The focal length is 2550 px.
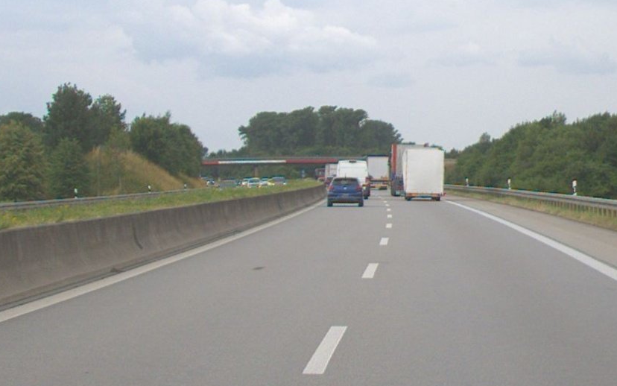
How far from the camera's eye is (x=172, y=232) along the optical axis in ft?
152

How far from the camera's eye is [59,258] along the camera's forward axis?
32.9 meters

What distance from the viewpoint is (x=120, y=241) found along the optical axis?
39242mm

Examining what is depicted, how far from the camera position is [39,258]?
31.3m

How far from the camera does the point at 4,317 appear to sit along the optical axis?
25887mm
